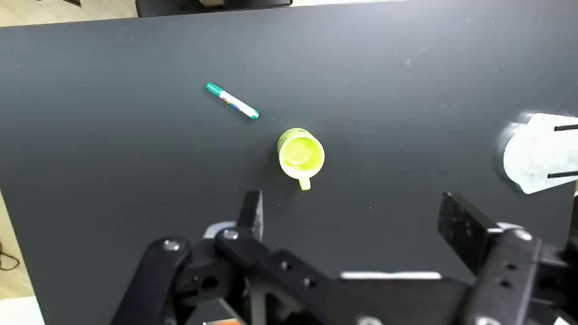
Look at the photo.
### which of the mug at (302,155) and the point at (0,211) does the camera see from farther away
That's the point at (0,211).

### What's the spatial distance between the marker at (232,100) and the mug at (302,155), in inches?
I'd say 7.3 in.

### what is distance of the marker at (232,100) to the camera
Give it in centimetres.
Approximately 66.5 cm.

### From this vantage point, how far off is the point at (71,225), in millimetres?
Looks like 711 mm.

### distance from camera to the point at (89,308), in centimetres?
76.7 cm, roughly.

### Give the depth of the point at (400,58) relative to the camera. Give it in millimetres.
Looks like 692 mm.

